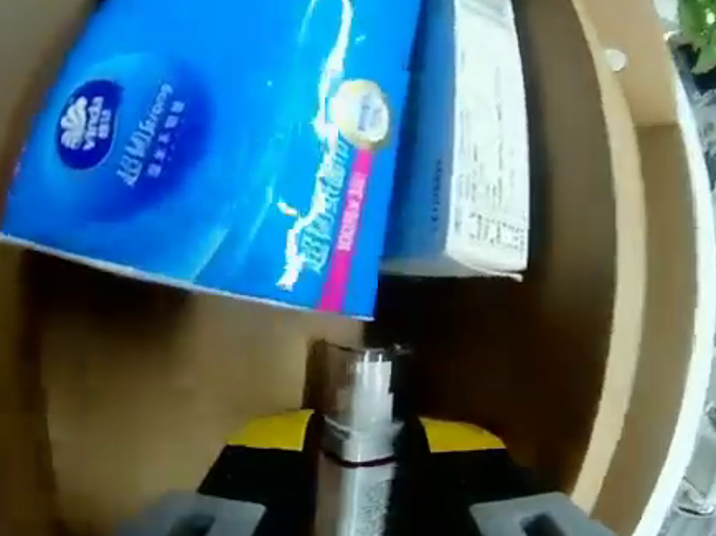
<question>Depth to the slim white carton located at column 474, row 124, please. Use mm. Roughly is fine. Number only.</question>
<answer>82</answer>
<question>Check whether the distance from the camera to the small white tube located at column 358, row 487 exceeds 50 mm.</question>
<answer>yes</answer>
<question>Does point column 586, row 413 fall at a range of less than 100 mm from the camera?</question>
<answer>yes</answer>
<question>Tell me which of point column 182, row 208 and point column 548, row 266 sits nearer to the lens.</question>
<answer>point column 182, row 208</answer>
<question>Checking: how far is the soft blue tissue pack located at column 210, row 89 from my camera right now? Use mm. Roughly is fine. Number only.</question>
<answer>63</answer>
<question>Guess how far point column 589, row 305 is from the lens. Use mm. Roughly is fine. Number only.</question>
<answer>69</answer>
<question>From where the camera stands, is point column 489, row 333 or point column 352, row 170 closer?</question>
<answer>point column 352, row 170</answer>
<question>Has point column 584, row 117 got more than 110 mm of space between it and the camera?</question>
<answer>no</answer>
